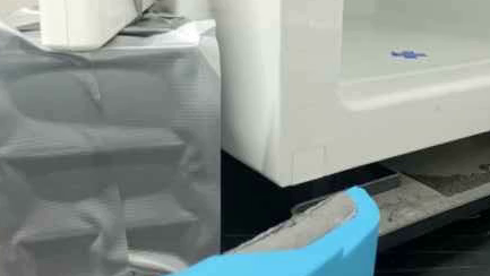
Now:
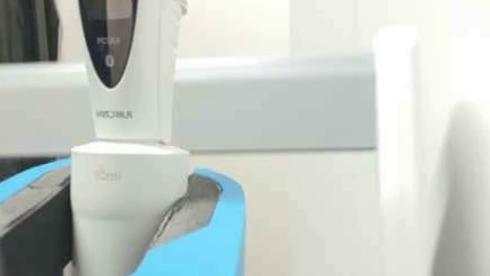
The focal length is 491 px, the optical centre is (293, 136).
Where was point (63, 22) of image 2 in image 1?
out of view
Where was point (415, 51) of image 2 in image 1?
out of view
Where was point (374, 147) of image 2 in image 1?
out of view
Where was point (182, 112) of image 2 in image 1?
out of view
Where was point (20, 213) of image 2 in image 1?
out of view
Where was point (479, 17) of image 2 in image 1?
out of view
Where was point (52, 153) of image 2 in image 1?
out of view
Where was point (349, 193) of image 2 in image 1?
out of view
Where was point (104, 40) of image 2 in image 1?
out of view
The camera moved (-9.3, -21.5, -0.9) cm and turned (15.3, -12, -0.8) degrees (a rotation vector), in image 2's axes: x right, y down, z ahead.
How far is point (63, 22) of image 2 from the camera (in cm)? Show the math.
Same point in image 1: out of view, so can't triangulate
Depth ~ 114.0 cm
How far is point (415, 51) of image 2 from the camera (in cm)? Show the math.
Same point in image 1: out of view, so can't triangulate
Depth ~ 24.7 cm
